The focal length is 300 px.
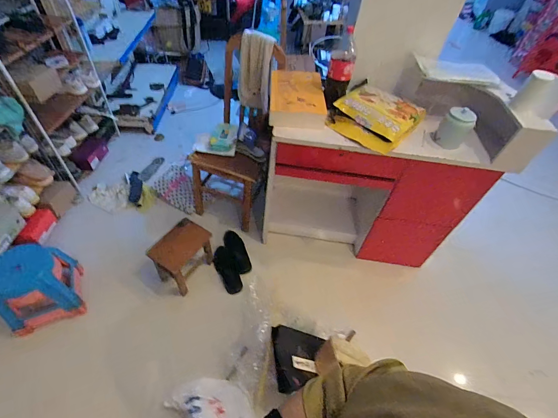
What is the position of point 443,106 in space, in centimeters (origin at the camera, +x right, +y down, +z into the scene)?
(66.2, -41.3, 123.4)

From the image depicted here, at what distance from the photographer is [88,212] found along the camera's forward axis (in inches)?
75.30

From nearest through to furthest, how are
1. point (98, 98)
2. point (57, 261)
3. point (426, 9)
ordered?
1. point (426, 9)
2. point (57, 261)
3. point (98, 98)

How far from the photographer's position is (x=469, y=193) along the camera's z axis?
49.77 inches

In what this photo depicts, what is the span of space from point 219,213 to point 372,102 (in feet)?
4.017

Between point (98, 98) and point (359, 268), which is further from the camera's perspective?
point (98, 98)

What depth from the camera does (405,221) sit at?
157.9 cm

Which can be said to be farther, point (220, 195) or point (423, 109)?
point (220, 195)

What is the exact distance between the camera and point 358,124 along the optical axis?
1237 millimetres

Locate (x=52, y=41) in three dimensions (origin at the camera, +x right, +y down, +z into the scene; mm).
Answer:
(-1432, -1062, 1804)

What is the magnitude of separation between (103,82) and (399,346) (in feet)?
9.287

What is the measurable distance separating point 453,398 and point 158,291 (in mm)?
1598

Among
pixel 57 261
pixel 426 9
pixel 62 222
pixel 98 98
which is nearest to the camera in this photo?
pixel 426 9

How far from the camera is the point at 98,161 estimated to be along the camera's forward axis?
2061mm

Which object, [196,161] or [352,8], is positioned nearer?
[352,8]

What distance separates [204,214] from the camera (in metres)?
1.982

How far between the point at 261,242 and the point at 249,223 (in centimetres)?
13.2

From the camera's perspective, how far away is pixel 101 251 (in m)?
1.896

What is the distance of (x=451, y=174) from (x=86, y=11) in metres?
2.343

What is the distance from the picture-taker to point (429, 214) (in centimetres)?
148.2

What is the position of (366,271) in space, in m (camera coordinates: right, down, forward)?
(0.478, 0.341, 1.671)

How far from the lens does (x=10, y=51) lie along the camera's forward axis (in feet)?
4.503

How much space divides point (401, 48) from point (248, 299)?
142.6 cm
